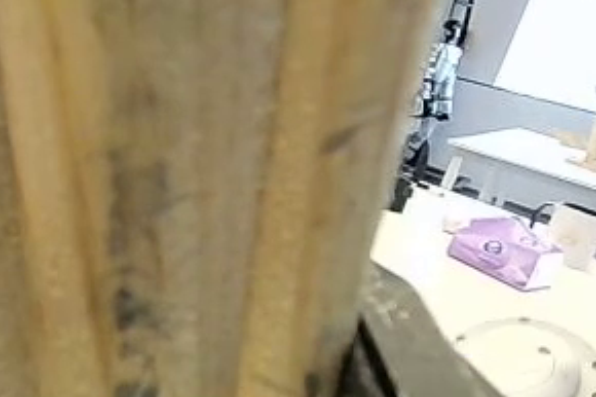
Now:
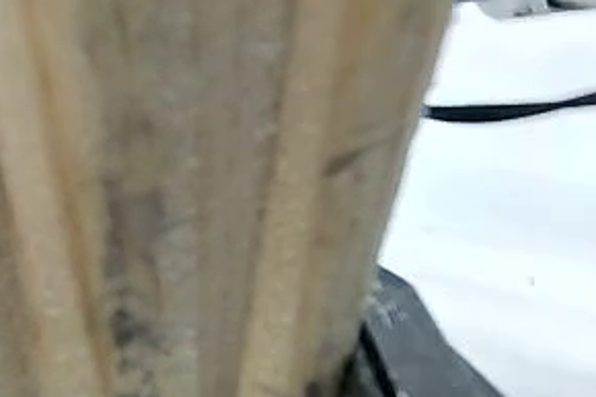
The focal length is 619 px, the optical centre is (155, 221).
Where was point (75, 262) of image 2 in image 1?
moved
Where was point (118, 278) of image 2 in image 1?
moved
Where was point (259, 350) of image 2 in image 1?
moved
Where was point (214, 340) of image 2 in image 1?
moved
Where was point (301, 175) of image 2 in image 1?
moved
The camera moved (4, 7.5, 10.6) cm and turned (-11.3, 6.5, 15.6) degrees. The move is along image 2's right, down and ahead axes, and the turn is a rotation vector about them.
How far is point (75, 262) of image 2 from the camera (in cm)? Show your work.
Match in image 1: it moved, so can't triangulate
Depth by eye ≈ 5.6 cm
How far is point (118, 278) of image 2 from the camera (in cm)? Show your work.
Match in image 1: it moved, so can't triangulate
Depth by eye ≈ 5.7 cm
